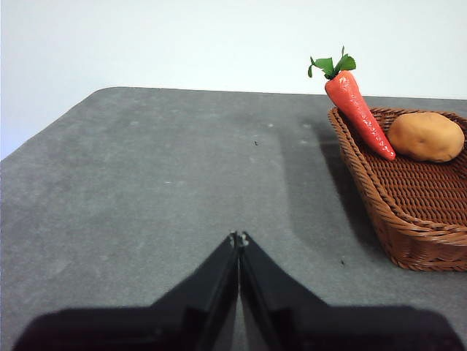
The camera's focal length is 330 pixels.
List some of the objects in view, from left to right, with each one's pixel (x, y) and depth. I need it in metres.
1. red carrot: [341, 88]; 0.455 m
2. brown wicker basket: [417, 211]; 0.354 m
3. brown potato: [433, 137]; 0.424 m

